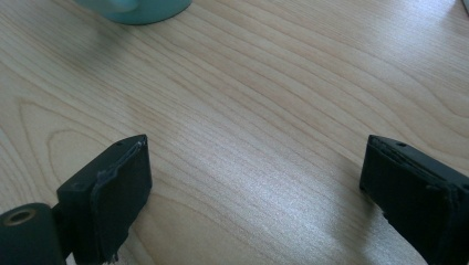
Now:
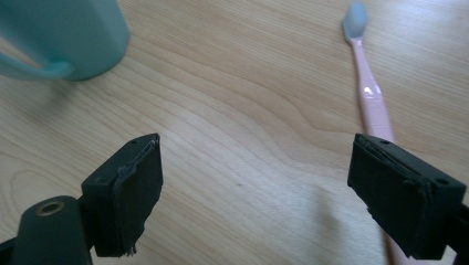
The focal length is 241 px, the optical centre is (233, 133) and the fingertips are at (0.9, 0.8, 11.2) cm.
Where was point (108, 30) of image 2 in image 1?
out of view
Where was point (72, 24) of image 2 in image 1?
out of view
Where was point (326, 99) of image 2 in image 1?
[462, 81]
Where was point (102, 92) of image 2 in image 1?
[166, 41]
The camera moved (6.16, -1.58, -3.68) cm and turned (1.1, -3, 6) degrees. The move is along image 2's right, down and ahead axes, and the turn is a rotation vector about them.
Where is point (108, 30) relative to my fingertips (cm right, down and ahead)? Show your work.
In image 1: out of view, so can't triangulate
Depth by eye ≈ 17.4 cm
Right of the camera = (x - centre x) × depth / focal length = (108 - 233) × 17.4 / 241 = -9.0 cm
Down from the camera = (y - centre y) × depth / focal length = (30 - 133) × 17.4 / 241 = -7.4 cm
From the fingertips = (right, down, depth) - fingertips = (-9.0, -7.4, 17.4) - (0.9, 0.8, 11.2) = (-9.9, -8.2, 6.2) cm
Between the fingers? no
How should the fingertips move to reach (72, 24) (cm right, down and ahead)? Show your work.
In image 1: out of view, so can't triangulate
Depth by eye ≈ 15.0 cm
Right of the camera = (x - centre x) × depth / focal length = (72 - 233) × 15.0 / 241 = -10.0 cm
Down from the camera = (y - centre y) × depth / focal length = (24 - 133) × 15.0 / 241 = -6.8 cm
From the fingertips = (right, down, depth) - fingertips = (-10.0, -6.8, 15.0) - (0.9, 0.8, 11.2) = (-10.9, -7.6, 3.8) cm
Between the fingers? no
